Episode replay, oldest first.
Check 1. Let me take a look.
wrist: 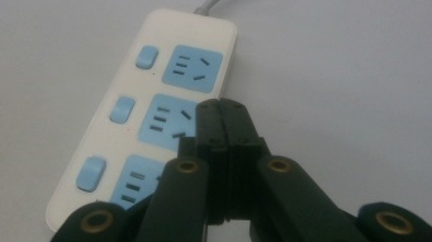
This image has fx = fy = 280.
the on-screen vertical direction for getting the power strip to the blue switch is down
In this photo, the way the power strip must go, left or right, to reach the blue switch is left.
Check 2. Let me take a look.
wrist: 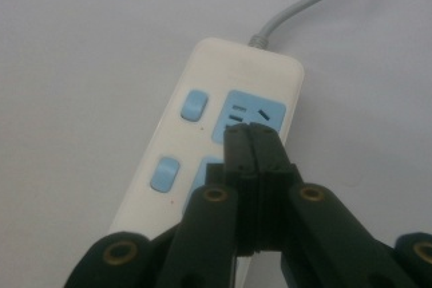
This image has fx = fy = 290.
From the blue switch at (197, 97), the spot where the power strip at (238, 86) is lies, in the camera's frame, 0.024m to the right, 0.007m up and 0.003m forward.
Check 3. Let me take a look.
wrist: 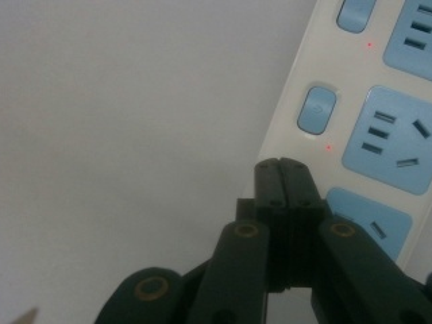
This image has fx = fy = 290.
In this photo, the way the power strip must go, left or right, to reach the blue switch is left.
